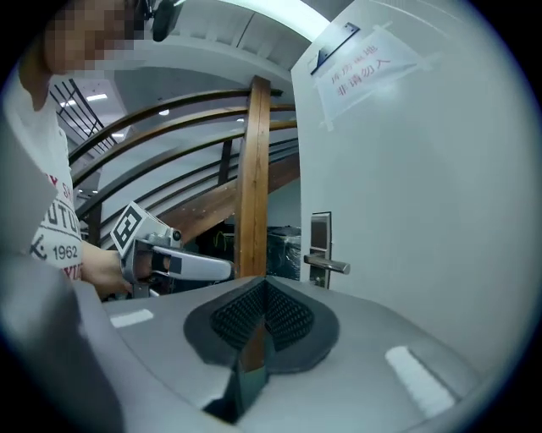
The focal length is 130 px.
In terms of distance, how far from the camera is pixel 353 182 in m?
0.277

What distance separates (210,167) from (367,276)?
7.681 ft

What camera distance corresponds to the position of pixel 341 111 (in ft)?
0.943

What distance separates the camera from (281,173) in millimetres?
1014

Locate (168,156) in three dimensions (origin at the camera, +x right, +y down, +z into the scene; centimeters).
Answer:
(-54.1, -30.6, 54.0)

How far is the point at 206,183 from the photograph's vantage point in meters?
1.958

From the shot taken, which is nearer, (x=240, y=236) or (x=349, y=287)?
(x=349, y=287)

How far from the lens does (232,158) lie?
2175 millimetres

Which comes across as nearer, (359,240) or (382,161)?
(382,161)

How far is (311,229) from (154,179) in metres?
2.273

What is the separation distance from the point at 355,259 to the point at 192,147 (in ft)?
2.842

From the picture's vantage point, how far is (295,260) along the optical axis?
1047mm

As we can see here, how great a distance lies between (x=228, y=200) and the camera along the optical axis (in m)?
0.792

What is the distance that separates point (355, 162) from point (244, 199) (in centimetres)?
54.6

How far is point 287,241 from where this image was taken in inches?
41.91

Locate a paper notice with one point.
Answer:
(363, 63)

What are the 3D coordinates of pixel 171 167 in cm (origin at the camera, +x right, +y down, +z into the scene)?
(-155.0, -73.5, 165.8)

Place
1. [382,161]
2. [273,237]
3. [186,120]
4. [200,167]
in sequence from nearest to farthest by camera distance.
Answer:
[382,161] < [186,120] < [273,237] < [200,167]
